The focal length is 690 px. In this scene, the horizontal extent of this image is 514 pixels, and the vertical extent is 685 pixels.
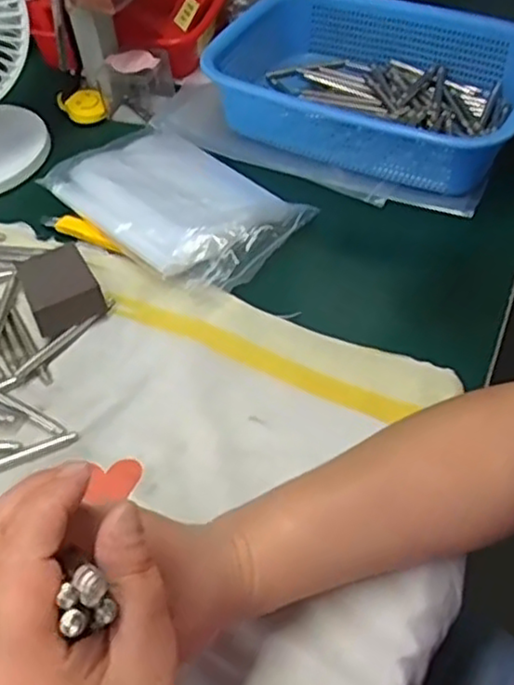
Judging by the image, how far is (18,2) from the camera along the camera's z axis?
547 mm

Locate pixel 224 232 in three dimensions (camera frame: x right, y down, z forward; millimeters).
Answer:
(-24, -83, 521)

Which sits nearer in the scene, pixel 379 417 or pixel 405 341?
pixel 379 417

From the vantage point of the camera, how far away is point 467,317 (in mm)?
621

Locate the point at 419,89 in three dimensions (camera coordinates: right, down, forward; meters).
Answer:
(0.160, -0.247, 0.654)

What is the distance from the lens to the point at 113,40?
2.278ft

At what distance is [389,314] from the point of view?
64.9 centimetres

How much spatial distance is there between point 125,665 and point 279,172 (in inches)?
17.99

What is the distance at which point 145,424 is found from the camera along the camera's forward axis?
18.48 inches

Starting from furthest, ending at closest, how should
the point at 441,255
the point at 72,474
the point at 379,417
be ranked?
the point at 441,255
the point at 379,417
the point at 72,474

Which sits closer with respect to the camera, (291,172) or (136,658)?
(136,658)

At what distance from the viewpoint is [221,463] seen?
0.449 metres

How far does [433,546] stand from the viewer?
0.376 metres

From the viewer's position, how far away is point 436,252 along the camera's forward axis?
1.885ft

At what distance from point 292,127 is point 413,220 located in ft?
0.435

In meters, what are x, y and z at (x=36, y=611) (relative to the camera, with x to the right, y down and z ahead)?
(-0.071, 0.086, 0.239)

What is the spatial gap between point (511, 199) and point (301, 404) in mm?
275

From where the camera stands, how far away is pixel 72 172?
1.962ft

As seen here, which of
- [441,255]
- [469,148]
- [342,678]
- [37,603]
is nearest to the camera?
[37,603]

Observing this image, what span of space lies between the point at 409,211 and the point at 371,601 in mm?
319

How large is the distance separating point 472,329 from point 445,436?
10.92 inches

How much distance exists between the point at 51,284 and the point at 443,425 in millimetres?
301

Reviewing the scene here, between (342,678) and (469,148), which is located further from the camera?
(469,148)
